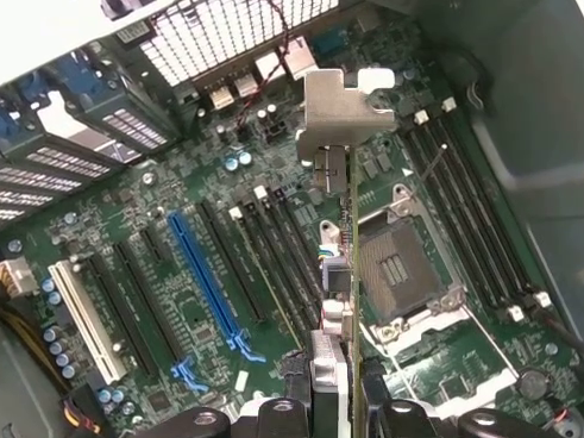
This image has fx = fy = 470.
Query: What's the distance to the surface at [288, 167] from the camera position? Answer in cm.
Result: Close to 31.8 cm.
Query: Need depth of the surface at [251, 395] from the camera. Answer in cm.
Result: Maybe 31.3 cm.
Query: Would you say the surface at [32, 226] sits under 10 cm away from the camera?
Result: No.
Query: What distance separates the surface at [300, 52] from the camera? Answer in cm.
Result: Estimated at 29.2 cm.
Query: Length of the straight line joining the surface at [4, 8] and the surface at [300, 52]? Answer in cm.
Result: 21.4 cm or so.
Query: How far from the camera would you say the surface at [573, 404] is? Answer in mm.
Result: The depth is 315 mm.
